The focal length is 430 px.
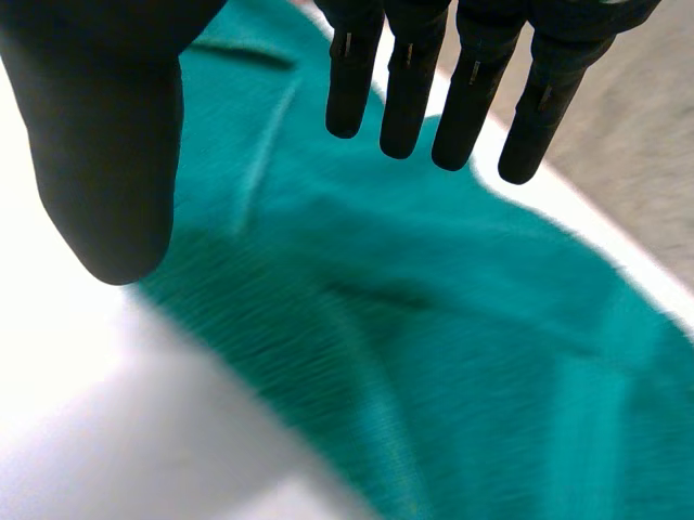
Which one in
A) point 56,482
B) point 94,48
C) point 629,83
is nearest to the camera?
point 94,48

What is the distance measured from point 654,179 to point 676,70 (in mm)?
128

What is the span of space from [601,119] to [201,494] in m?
0.643

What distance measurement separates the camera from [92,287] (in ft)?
0.455

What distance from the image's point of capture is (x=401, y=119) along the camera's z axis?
0.149m

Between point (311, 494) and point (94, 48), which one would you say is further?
point (311, 494)

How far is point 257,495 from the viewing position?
0.402 ft

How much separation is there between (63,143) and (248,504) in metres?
0.105

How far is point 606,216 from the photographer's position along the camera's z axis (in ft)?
1.903

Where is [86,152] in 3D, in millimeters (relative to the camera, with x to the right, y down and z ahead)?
(-38, -16, 63)

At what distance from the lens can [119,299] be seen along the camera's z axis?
0.458 ft

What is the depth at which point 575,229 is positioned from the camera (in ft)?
1.523

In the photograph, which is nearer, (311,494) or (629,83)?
(311,494)

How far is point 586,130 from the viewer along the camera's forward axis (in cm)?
58.2

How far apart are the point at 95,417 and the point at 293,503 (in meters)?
0.061

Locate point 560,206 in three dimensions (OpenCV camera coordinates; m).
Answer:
(0.253, -0.059, 0.496)

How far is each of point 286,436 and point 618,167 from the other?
0.600 metres

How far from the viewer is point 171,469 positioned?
0.381ft

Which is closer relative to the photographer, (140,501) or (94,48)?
(94,48)

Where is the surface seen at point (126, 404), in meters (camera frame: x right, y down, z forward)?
(-0.062, 0.042, 0.121)

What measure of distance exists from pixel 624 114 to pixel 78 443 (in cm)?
66.0

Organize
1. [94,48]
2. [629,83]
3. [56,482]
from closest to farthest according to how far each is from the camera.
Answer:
[94,48]
[56,482]
[629,83]

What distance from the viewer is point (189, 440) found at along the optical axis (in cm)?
12.2
